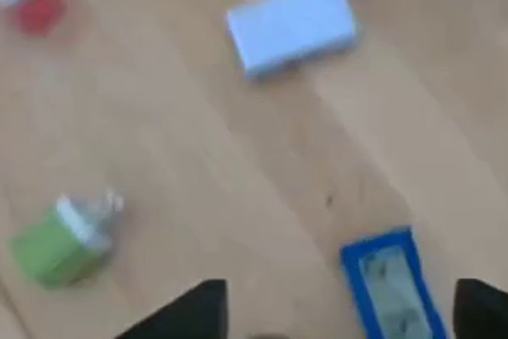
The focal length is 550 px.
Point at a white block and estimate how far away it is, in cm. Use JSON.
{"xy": [292, 26], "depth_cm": 27.9}
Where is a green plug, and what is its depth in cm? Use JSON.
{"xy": [62, 239], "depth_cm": 24.7}
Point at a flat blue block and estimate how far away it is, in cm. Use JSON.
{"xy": [394, 302], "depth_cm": 25.2}
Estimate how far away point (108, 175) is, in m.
0.284
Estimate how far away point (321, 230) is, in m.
0.274
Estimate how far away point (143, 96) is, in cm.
29.2
